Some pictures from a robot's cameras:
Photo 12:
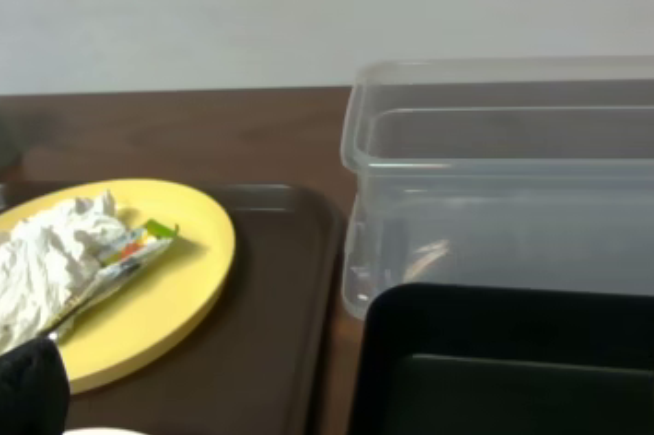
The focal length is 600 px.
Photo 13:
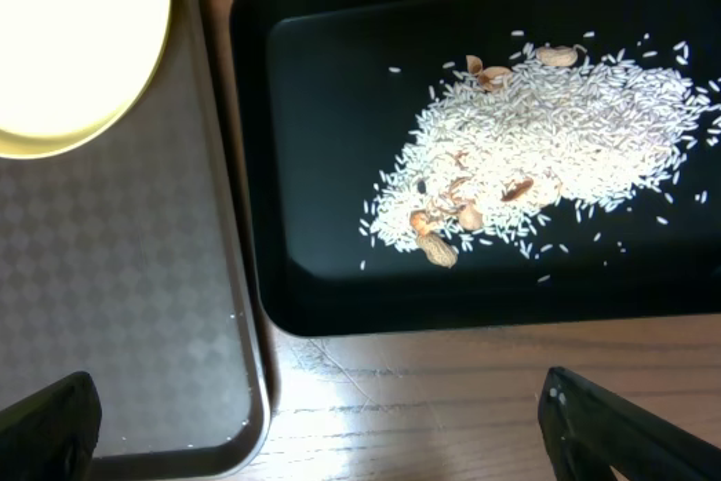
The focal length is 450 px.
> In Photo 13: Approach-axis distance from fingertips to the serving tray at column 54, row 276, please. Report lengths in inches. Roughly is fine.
7 inches.
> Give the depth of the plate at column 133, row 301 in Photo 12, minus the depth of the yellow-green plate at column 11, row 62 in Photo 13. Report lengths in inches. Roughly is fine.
3 inches.
